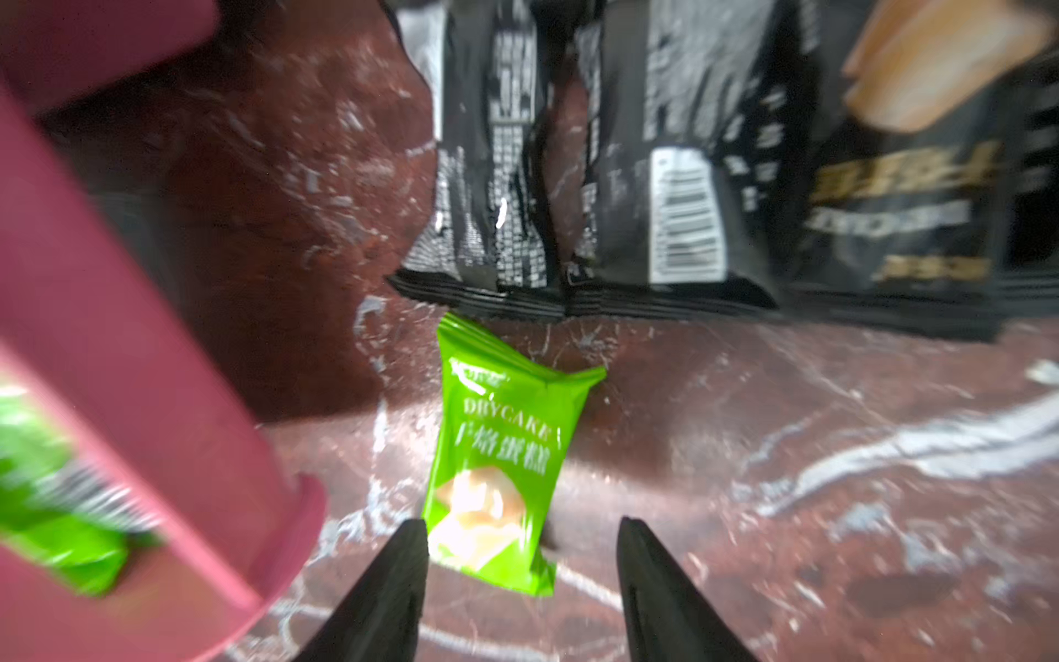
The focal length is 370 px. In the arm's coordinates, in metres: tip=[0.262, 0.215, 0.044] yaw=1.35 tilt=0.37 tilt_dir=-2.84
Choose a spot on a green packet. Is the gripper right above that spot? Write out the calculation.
Green packet: pixel (513, 403)
Spot straight below the gripper: (531, 504)
Offset right in the image ~ -0.005 m
Offset up in the image ~ 0.028 m
Image right, in the arm's axes = (cos(yaw), sin(yaw)) = (cos(1.35), sin(1.35)) = (0.219, 0.976)
Image up, in the arm's axes = (-sin(yaw), cos(yaw)) = (-0.976, 0.219)
Move = offset right * image right + offset up * image up = -0.005 * (0.219, 0.976) + 0.028 * (-0.976, 0.219) = (-0.028, 0.001) m
Target = tip + move = (0.262, 0.215) + (-0.028, 0.001) = (0.234, 0.216) m
Length of the move = sqrt((-0.028)**2 + 0.001**2) = 0.028 m
Lined up (within 0.02 m)? 0.028 >= 0.02, so no
